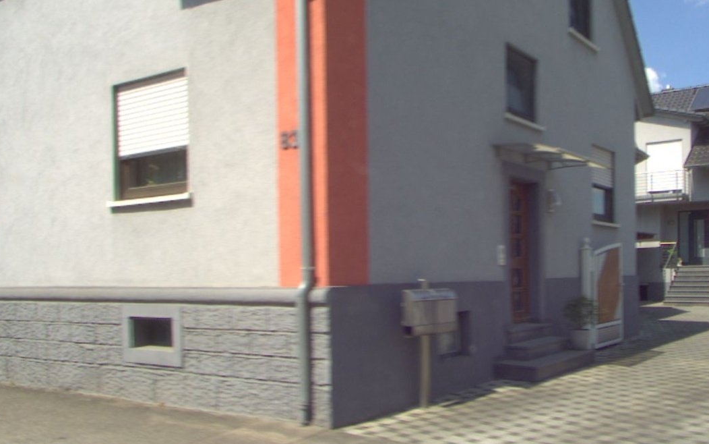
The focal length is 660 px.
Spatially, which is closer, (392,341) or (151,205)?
(392,341)

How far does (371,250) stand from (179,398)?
2.66m

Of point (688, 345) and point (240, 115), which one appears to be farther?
point (688, 345)

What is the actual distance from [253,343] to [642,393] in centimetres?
431

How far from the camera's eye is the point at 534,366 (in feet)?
26.2

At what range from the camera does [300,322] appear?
238 inches

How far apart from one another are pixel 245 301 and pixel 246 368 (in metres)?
0.64

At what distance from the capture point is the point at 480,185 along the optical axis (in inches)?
326

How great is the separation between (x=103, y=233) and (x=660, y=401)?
21.8ft

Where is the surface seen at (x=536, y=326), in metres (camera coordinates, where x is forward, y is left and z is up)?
(9.17, -2.60, -1.42)

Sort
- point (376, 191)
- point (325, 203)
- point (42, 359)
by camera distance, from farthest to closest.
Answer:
point (42, 359) → point (376, 191) → point (325, 203)

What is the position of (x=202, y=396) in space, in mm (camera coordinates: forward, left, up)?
(7012, 1577, -1754)

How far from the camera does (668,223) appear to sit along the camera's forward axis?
2655cm

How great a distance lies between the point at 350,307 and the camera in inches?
246

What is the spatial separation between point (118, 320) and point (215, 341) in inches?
62.6

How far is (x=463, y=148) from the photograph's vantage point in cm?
797

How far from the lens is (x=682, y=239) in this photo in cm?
2627

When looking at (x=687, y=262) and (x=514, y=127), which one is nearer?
(x=514, y=127)

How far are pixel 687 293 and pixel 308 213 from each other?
21887 millimetres

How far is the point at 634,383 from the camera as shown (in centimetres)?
768

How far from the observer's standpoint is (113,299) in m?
7.97

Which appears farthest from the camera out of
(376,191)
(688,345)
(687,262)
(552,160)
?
(687,262)

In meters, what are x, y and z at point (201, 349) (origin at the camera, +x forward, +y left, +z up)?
(7.04, 1.58, -1.28)
